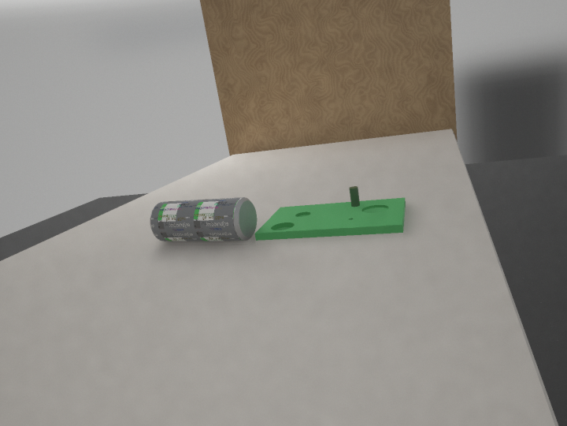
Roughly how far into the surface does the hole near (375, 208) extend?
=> Approx. 3 mm
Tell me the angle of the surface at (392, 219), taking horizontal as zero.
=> Approx. 0 degrees
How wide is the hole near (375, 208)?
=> Approx. 34 mm
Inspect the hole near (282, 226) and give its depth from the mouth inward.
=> Approx. 6 mm
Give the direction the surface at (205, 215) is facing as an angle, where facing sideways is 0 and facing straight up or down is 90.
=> Approx. 30 degrees
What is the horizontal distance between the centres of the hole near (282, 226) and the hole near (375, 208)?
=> Approx. 119 mm
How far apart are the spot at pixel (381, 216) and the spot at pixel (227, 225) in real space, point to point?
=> Approx. 182 mm
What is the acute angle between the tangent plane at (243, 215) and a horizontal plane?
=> Approx. 90 degrees
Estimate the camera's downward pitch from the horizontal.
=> Approx. 16 degrees
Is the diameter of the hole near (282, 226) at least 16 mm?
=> Yes
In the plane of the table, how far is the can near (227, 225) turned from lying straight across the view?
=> Approx. 23 degrees
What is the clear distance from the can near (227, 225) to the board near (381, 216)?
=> Approx. 5 mm
